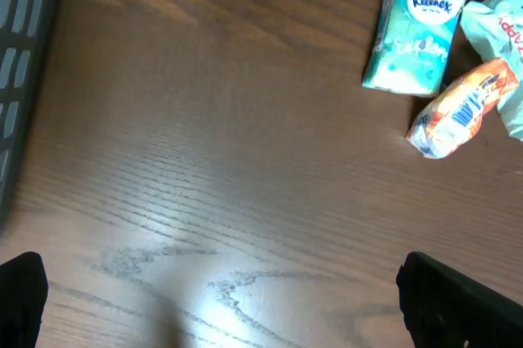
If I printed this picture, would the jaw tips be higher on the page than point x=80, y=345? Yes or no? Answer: Yes.
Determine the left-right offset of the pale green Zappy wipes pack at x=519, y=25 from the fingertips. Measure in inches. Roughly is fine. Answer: Roughly 8in right.
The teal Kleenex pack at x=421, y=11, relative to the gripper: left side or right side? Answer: I'd say right.
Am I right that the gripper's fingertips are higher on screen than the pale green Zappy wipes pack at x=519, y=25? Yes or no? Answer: No.
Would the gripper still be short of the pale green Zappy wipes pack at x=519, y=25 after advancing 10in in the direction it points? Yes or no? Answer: No.
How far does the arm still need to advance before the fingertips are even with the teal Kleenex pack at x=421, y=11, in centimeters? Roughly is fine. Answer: Roughly 20cm ahead of the tips.
